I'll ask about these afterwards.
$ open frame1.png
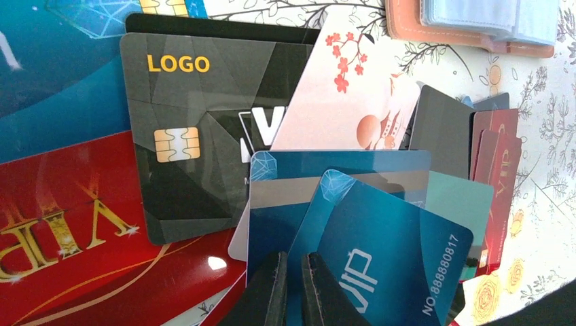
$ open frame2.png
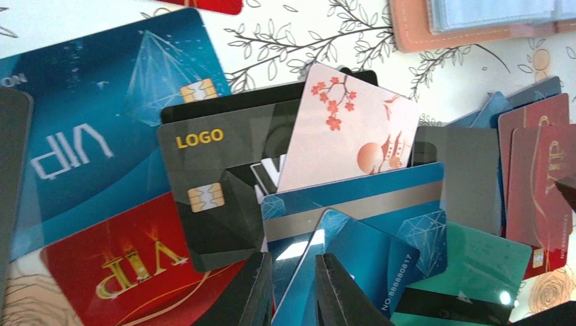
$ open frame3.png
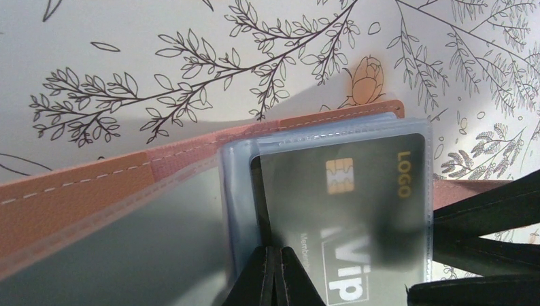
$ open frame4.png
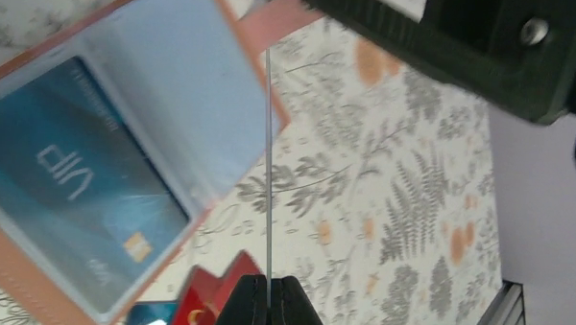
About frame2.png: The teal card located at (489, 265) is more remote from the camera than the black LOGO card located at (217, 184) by 5 cm.
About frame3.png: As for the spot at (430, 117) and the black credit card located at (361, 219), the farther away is the spot at (430, 117).
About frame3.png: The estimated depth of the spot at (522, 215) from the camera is 9 cm.
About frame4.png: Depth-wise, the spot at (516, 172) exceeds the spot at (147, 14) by 45 cm.
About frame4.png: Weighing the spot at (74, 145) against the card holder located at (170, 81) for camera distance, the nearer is the spot at (74, 145).
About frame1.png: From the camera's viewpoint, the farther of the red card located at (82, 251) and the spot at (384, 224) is the spot at (384, 224).
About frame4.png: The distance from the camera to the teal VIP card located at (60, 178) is 14 cm.
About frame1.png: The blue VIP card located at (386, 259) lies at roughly 10 cm from the camera.
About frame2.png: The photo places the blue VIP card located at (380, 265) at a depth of 13 cm.
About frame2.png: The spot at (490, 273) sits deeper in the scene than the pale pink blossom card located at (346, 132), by 4 cm.
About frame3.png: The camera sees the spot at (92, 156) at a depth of 7 cm.
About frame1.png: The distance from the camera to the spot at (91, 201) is 7 cm.
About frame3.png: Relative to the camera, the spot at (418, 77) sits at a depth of 13 cm.
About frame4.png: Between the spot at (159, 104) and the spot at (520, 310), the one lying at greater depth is the spot at (520, 310).
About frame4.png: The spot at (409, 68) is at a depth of 38 cm.
